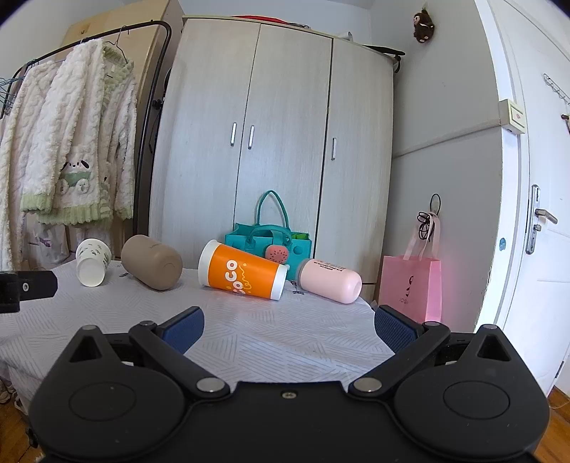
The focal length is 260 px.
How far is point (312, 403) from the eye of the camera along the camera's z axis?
5.0 cm

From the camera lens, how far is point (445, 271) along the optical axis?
77.2 cm

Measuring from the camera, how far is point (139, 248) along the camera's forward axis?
15.21 inches

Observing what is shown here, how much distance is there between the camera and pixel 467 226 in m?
0.688

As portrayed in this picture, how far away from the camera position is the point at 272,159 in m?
1.022

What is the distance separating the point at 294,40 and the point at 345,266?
108.1 cm

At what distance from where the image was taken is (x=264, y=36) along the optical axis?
900 mm

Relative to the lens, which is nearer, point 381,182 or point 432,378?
point 432,378

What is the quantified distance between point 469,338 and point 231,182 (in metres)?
1.013

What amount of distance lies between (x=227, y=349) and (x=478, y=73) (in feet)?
3.324

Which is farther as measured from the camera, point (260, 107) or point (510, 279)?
point (260, 107)

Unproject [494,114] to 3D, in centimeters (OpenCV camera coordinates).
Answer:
(61.3, -39.7, 52.6)

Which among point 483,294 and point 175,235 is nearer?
point 483,294

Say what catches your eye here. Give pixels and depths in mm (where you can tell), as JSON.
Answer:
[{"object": "pink paper bag", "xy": [410, 289], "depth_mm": 871}, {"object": "tan cup", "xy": [151, 262], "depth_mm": 368}, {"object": "pink cup", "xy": [330, 280], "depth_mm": 447}, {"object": "white door", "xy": [534, 214]}]

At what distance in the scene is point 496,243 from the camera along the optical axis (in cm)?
56.6

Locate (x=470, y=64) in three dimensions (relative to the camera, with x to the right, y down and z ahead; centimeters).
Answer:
(63.1, -63.2, 57.6)

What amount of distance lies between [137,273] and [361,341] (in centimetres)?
35.3

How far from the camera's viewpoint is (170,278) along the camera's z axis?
1.289ft
